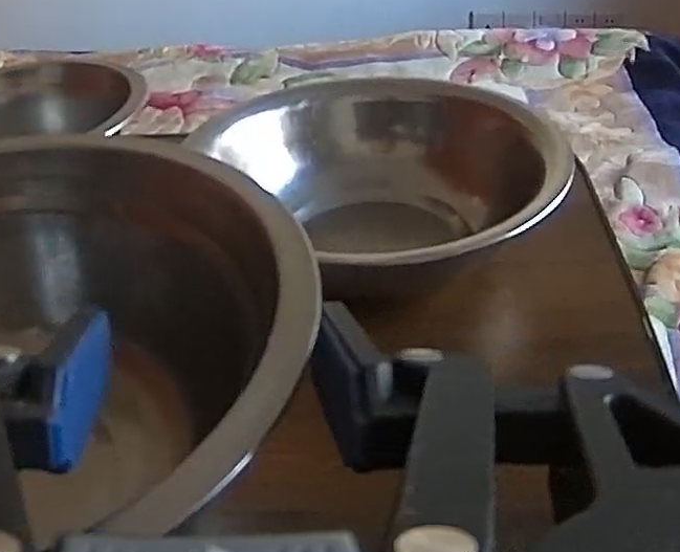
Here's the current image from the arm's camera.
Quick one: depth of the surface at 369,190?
~0.29 meters
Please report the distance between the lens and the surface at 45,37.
~2.05 meters
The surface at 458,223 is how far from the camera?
~0.28 meters
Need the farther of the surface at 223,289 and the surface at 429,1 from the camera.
The surface at 429,1
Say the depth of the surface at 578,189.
~0.30 meters
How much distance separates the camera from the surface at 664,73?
~1.07 meters
